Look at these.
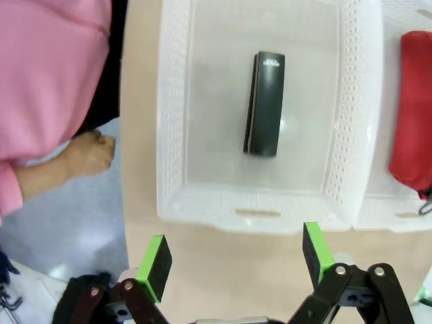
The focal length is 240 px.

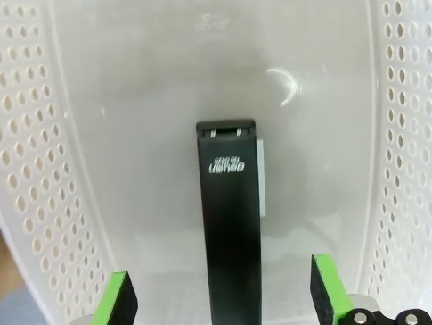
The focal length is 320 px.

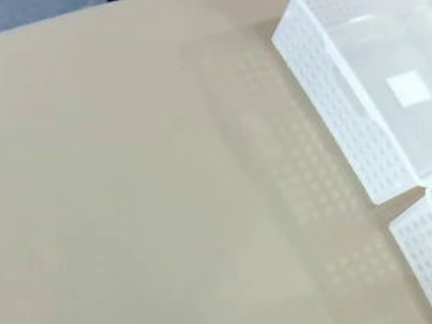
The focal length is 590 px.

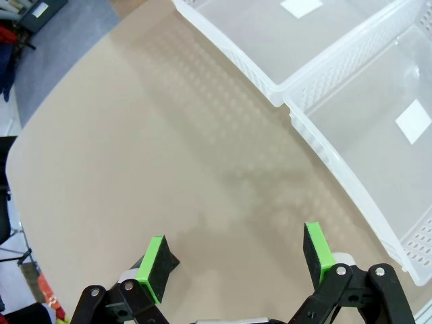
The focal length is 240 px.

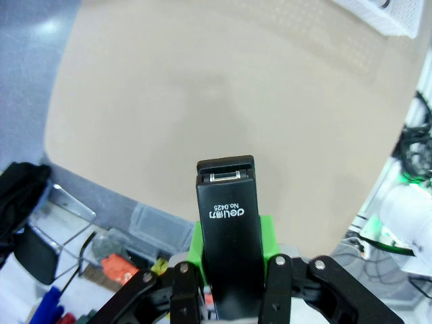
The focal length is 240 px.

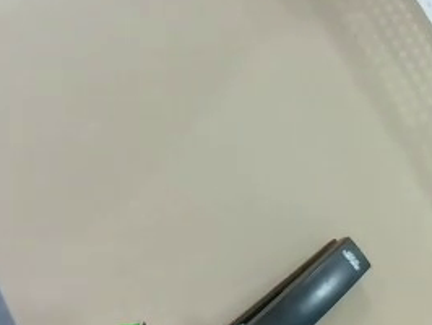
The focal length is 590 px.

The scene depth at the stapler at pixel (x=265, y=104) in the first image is 0.235 metres.
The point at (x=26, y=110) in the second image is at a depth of 0.142 metres.
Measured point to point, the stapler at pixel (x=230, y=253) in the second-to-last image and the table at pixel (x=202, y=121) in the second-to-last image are 0.275 metres apart.
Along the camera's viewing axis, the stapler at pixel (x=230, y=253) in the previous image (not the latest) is 0.114 metres out.
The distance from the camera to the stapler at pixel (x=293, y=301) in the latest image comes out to 0.377 metres.
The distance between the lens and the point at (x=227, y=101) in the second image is 0.178 metres.
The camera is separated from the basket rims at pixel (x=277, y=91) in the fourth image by 0.188 metres.
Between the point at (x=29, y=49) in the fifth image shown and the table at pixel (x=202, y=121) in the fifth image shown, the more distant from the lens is the point at (x=29, y=49) in the fifth image shown.
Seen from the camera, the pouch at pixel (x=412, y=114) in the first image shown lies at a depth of 0.233 metres.
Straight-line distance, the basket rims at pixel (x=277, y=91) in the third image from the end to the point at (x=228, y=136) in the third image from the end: 0.095 metres.
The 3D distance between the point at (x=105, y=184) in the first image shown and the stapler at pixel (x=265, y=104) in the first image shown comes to 1.321 metres.
